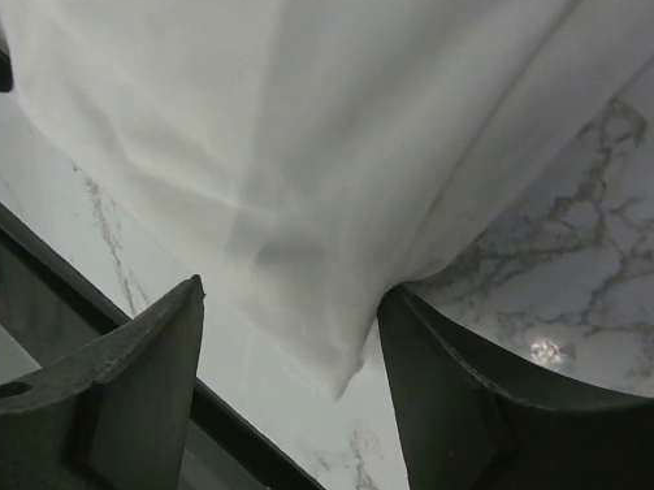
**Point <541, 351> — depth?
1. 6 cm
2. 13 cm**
2

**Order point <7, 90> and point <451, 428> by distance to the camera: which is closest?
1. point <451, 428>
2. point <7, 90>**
1

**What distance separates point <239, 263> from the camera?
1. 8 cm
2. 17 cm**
2

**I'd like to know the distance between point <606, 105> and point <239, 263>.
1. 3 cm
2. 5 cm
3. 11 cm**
3

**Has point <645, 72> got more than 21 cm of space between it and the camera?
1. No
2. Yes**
1

